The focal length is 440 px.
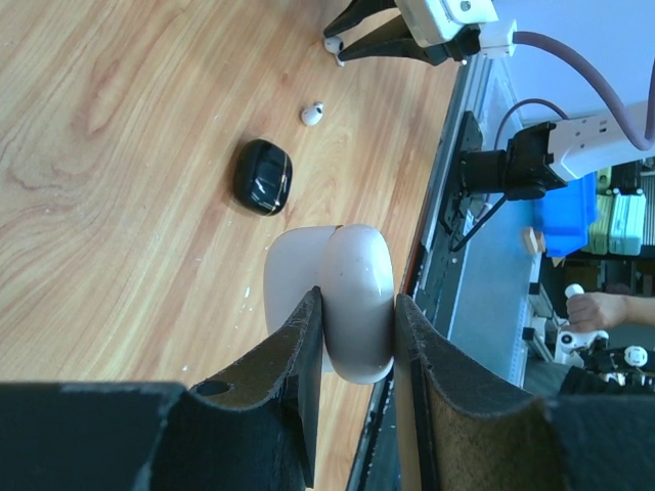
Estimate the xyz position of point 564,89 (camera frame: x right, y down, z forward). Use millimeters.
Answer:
(460, -303, 821)

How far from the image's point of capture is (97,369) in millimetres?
257

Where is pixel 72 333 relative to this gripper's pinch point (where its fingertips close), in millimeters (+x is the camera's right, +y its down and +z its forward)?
(-147, 29, 98)

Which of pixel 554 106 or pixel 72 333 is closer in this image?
pixel 72 333

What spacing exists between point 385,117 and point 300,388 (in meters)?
0.447

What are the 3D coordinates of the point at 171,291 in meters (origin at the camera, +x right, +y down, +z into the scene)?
(-0.099, 0.029, 0.292)

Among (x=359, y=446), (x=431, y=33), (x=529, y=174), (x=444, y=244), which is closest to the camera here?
(x=431, y=33)

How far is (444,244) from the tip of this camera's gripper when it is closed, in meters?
0.490

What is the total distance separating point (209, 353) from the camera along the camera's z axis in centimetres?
31.5

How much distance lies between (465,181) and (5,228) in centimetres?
54.9

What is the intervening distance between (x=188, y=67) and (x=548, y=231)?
3.033ft

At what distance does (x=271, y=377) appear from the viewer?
0.081m

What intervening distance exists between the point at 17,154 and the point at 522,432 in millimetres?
260

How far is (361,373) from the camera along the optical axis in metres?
0.138

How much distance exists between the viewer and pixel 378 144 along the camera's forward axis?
479mm

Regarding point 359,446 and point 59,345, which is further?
point 359,446

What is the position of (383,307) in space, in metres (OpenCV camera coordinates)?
(0.017, 0.019, 0.133)

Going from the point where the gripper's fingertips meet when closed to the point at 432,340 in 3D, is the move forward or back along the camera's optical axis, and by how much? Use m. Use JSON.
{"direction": "back", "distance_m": 0.046}

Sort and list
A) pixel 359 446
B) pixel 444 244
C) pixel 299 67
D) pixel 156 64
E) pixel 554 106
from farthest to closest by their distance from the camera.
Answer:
pixel 554 106 → pixel 444 244 → pixel 359 446 → pixel 299 67 → pixel 156 64

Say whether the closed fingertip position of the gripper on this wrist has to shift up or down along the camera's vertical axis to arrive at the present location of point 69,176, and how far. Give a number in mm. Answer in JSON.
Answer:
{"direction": "up", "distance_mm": 55}

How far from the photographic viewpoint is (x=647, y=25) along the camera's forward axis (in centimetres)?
66.0

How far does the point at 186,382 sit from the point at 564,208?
91.9cm

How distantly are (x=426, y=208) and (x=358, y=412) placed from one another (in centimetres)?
27.1

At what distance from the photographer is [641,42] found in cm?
68.8

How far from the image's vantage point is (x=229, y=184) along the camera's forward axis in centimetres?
32.6

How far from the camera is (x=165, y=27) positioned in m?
0.286

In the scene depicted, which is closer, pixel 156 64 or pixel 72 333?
pixel 72 333
